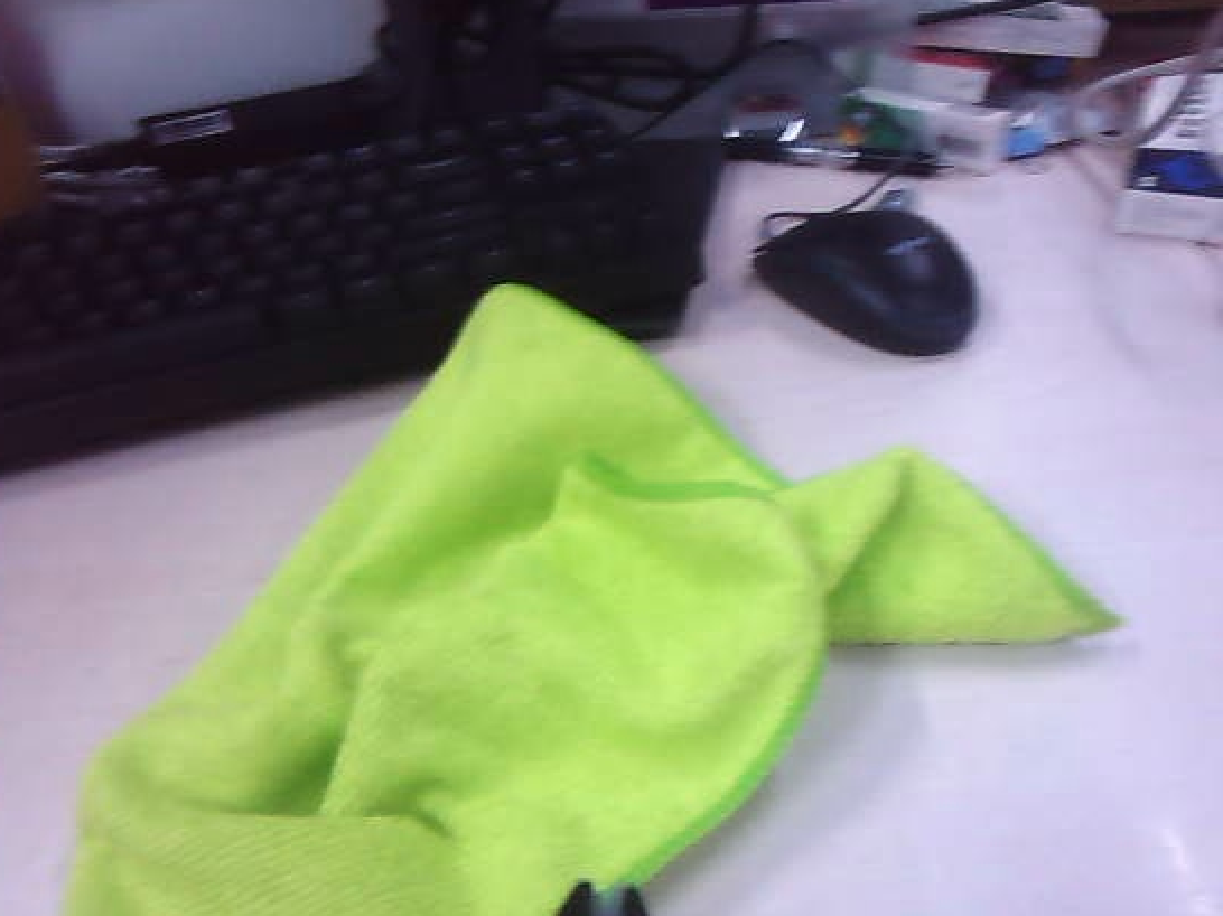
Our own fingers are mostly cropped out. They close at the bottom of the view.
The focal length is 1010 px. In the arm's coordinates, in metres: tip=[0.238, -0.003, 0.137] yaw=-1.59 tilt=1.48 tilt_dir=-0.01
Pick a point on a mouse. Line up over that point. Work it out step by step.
Mouse: pixel (870, 281)
Going straight down, the gripper lands: below the picture
Error right in the picture ≈ 0.062 m
Error up in the picture ≈ 0.312 m
Picture right, in the arm's axes = (cos(yaw), sin(yaw)) = (cos(-1.59), sin(-1.59)) = (-0.019, -1.000)
Picture up, in the arm's axes = (-sin(yaw), cos(yaw)) = (1.000, -0.019)
Move = error right × picture right + error up × picture up = 0.062 × (-0.019, -1.000) + 0.312 × (1.000, -0.019) = (0.311, -0.068) m
New position = tip + move = (0.238, -0.003) + (0.311, -0.068) = (0.549, -0.071) m
Length of the move = √(0.311² + (-0.068)²) = 0.318 m
Already lined up (within 0.02 m)? 0.318 ≥ 0.02, so no
